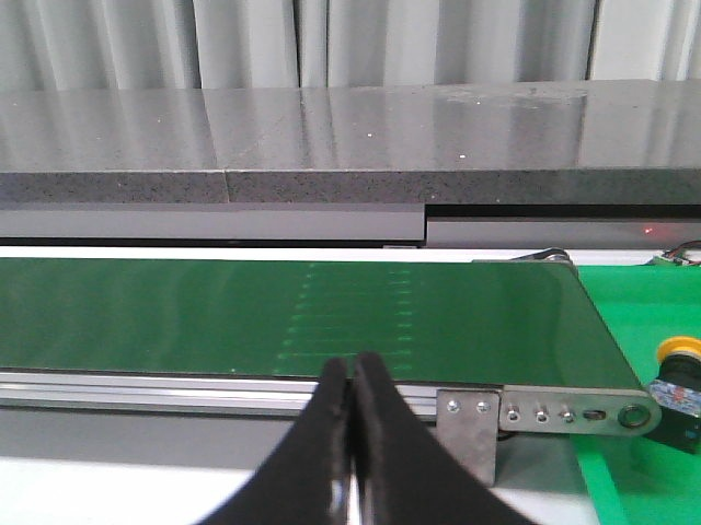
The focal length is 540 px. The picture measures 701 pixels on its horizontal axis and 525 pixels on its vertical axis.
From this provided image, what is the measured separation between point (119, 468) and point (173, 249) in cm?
32.5

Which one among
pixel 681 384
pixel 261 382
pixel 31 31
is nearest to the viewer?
pixel 261 382

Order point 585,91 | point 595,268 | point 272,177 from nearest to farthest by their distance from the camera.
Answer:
1. point 595,268
2. point 272,177
3. point 585,91

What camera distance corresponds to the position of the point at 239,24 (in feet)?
3.848

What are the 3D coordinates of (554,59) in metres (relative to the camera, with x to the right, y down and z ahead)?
(0.428, -0.392, 1.120)

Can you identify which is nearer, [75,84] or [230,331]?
[230,331]

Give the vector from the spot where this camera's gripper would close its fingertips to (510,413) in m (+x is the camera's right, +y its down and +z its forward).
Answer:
(0.083, 0.055, 0.170)

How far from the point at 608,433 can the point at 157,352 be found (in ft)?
0.847

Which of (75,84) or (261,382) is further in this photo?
(75,84)

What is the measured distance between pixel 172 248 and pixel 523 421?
460 mm

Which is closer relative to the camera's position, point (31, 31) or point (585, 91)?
point (585, 91)

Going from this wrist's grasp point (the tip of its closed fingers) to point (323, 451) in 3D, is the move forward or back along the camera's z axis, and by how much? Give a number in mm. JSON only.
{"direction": "back", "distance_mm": 39}

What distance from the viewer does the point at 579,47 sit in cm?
108.7

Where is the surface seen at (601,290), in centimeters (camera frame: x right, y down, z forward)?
(22.5, 3.6, 48.1)

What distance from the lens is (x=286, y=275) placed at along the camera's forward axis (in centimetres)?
41.2

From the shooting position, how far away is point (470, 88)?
40.55 inches

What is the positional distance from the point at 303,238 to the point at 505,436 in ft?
1.147

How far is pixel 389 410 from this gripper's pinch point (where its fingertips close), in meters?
0.029

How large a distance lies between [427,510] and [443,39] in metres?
1.169

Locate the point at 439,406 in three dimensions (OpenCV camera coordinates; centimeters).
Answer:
(5.0, 8.5, 29.5)

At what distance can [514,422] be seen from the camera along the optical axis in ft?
0.952

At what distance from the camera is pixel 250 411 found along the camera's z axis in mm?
316

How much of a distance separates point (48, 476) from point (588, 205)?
542 millimetres

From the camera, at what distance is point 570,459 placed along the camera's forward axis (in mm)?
331

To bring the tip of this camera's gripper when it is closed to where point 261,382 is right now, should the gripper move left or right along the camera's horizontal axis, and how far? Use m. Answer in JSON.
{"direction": "left", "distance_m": 0.051}

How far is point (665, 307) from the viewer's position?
472mm

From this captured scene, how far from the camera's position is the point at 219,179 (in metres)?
0.585
